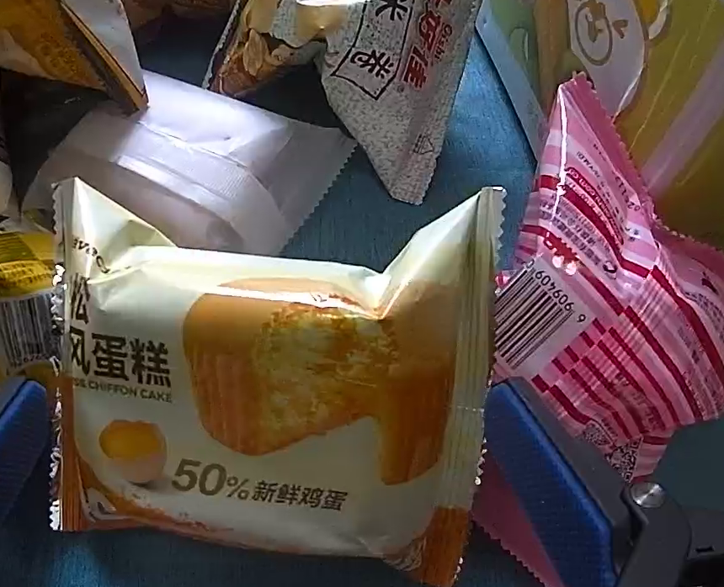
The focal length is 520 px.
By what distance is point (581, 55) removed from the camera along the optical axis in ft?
0.502

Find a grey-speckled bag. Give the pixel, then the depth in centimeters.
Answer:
(388, 50), 15.5 centimeters

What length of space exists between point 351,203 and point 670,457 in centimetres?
15.0

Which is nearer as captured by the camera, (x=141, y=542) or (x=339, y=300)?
(x=339, y=300)

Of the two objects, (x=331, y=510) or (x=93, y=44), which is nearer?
(x=331, y=510)

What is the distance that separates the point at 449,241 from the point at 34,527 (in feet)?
0.472

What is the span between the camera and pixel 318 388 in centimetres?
9.9

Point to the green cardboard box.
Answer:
[708, 15]

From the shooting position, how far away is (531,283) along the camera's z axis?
0.109 meters

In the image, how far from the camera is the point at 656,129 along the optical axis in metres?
0.122

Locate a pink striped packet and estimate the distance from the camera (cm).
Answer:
(625, 326), 10.5 cm

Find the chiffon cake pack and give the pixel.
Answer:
[263,386]

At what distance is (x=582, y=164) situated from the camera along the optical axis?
0.117 meters

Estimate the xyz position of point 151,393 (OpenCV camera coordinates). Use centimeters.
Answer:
(-4.2, 2.1, 9.7)

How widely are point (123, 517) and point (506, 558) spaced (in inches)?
4.19

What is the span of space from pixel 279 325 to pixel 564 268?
0.204ft

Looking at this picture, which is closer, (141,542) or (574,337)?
(574,337)

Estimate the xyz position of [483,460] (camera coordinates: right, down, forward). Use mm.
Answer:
(30, 39, 116)

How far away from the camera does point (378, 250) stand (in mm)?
176

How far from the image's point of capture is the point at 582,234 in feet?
0.361

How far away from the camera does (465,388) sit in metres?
0.106
